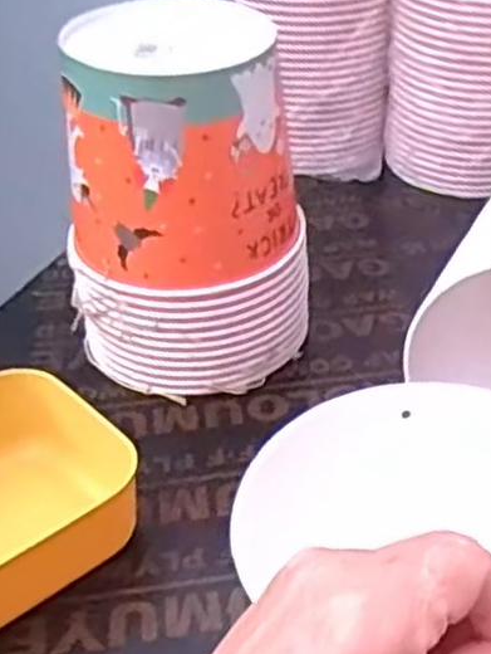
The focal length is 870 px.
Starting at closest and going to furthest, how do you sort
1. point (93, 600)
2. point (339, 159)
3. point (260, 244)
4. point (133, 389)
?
point (93, 600) → point (260, 244) → point (133, 389) → point (339, 159)

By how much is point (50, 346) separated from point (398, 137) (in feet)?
1.290

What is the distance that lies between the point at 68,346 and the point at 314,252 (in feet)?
0.747

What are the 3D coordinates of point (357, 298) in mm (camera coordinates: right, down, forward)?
(92, -23, 719)

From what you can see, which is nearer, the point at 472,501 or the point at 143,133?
the point at 472,501

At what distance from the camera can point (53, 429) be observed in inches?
23.09

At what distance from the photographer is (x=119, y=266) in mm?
580

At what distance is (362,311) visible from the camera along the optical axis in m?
0.703

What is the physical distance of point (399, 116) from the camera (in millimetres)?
849

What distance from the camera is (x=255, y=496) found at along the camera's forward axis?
0.360m

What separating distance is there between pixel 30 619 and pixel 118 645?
52 mm

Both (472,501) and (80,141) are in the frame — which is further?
(80,141)

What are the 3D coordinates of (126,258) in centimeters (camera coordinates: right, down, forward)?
(-7.4, -4.2, 57.4)

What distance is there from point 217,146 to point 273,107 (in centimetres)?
5.0

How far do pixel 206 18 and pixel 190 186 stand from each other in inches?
4.10

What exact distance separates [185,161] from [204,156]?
0.012 meters

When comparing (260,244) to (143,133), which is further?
(260,244)

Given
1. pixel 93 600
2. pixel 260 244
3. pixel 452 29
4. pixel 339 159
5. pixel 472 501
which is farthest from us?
pixel 339 159

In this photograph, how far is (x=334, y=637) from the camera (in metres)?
0.228

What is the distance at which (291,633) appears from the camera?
0.242 meters

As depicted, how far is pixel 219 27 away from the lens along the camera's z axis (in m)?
0.564

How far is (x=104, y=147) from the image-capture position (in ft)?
1.792

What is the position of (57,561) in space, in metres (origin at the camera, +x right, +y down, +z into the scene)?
(-0.100, 0.125, 0.465)
